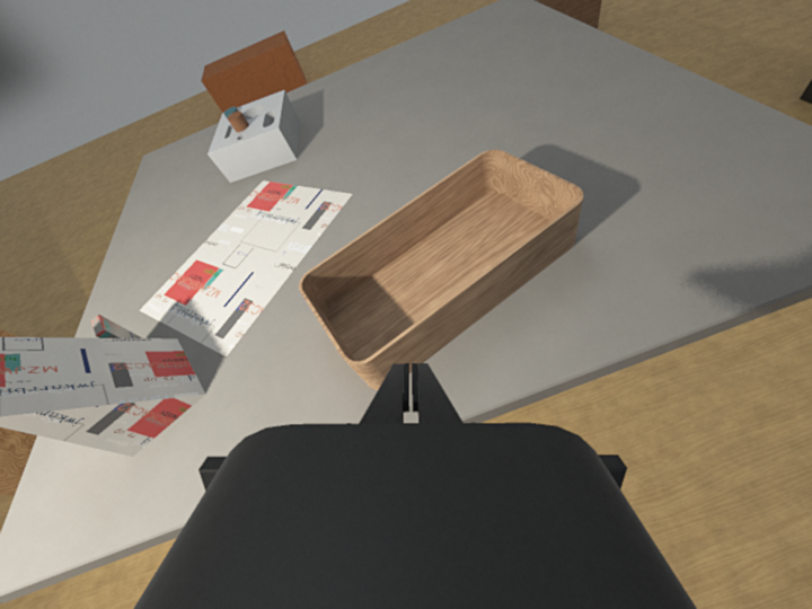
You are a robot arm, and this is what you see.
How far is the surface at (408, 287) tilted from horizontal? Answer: 0°
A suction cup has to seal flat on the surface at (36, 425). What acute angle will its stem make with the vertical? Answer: 90°
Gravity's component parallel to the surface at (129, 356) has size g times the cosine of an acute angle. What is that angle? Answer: 34°
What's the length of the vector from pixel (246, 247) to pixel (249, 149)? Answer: 0.210 metres
